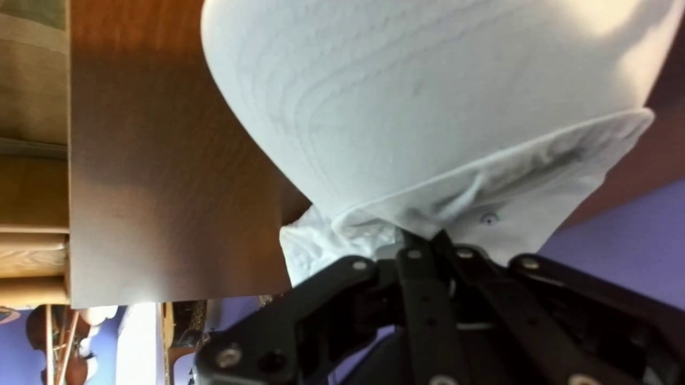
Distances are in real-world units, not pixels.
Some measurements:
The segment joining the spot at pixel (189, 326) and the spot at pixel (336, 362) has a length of 1389 mm.
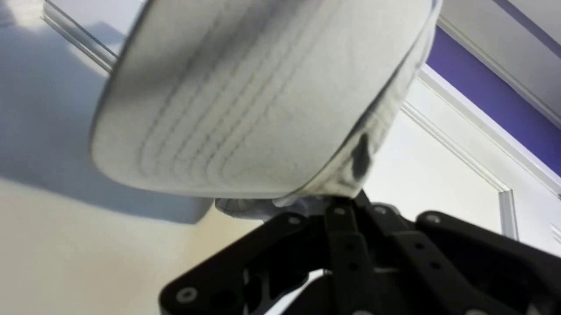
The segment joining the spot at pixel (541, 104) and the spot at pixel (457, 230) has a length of 1203 mm.
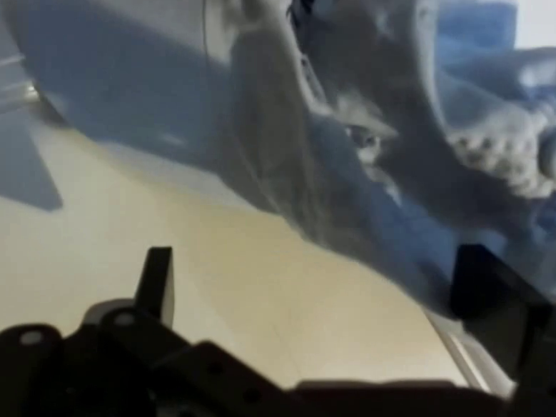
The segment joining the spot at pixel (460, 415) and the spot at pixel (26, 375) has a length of 76 mm.
